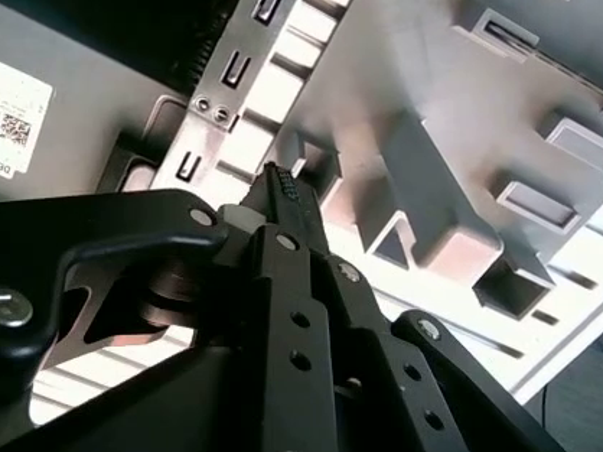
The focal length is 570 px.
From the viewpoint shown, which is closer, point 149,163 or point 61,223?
point 61,223

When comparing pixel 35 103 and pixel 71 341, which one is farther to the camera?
pixel 35 103

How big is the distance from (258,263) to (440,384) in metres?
0.043

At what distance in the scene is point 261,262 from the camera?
0.109m

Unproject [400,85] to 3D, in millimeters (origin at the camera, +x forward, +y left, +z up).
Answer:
(355, -59, 84)

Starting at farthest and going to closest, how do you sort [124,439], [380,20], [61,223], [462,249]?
1. [380,20]
2. [462,249]
3. [61,223]
4. [124,439]

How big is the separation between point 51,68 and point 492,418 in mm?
170

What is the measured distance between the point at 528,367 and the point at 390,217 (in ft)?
0.731

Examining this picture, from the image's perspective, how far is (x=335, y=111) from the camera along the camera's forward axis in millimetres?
361

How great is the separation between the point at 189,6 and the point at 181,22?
0.041 m

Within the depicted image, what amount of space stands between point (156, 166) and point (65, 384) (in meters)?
0.333

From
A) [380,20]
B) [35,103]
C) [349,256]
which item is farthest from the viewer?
[349,256]

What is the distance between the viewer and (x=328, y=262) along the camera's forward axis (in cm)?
12.8

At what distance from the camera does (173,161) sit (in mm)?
194

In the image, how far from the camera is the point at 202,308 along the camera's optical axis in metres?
0.113

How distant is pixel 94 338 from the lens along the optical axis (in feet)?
0.334

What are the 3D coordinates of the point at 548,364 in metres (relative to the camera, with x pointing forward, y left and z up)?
(0.490, -0.203, -0.114)

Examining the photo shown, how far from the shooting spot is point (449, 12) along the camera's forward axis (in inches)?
13.18

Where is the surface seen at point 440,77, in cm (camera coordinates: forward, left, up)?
(35.4, -8.2, 8.9)

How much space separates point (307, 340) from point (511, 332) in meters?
0.416

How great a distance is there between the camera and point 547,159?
0.384 metres

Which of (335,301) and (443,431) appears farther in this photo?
(335,301)

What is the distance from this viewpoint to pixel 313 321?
0.325 feet
